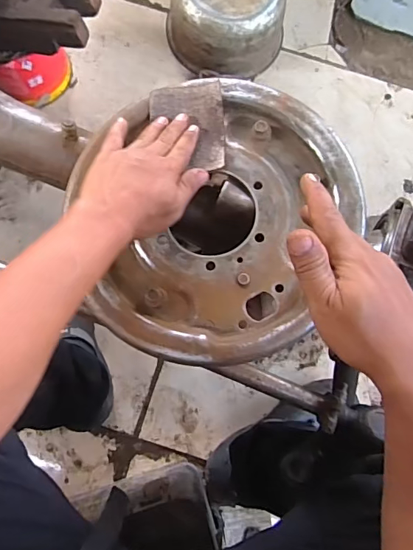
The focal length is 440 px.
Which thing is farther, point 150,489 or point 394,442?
point 150,489

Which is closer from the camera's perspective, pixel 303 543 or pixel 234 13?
pixel 303 543

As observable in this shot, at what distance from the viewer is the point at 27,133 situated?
486 millimetres

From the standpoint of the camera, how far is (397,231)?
17.51 inches

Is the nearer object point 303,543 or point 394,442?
point 394,442

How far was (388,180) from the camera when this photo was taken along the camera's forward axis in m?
0.843

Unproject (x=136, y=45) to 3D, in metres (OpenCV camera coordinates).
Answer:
(-0.141, -0.459, 0.888)

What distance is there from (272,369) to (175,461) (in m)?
0.225

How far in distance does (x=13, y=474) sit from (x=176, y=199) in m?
0.283

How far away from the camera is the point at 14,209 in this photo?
82.7cm

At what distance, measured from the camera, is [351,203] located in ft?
1.431

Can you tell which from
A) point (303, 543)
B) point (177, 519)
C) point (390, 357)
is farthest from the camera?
point (177, 519)

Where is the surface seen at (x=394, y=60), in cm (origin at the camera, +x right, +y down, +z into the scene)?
(38.1, -43.5, 90.1)

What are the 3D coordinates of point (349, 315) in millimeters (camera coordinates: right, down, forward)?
(92, 26, 287)

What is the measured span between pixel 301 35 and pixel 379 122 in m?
0.236

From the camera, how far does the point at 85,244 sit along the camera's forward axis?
13.76 inches

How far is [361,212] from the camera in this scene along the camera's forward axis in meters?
0.431

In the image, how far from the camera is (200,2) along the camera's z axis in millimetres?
766

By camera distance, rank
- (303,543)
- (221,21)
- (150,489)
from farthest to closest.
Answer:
(221,21), (150,489), (303,543)

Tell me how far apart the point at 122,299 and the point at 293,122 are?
254 millimetres

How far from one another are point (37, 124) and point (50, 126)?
0.013m

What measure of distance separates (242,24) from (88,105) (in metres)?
0.325

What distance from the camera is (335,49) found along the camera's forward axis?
2.918 ft
